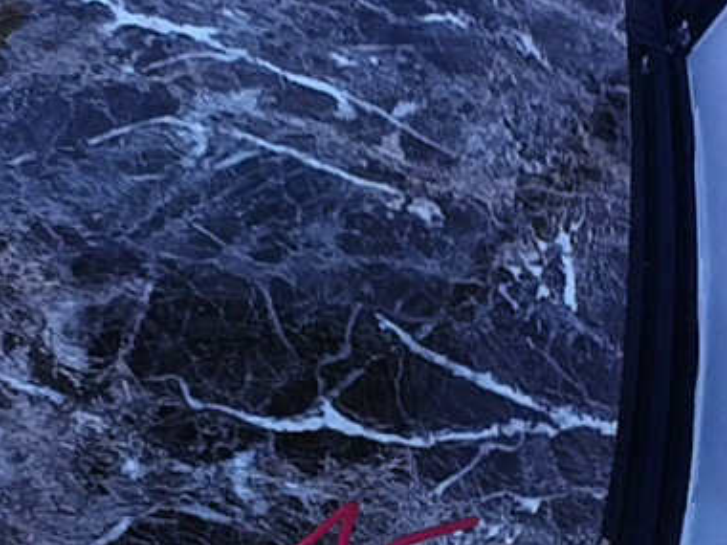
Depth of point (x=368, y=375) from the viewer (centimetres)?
26.2 cm
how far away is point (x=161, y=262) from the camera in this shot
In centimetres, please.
26.7 cm
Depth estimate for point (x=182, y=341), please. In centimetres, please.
25.5 cm
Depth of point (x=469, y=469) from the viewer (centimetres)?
25.3 cm
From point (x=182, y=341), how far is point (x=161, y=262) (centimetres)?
3.6 cm
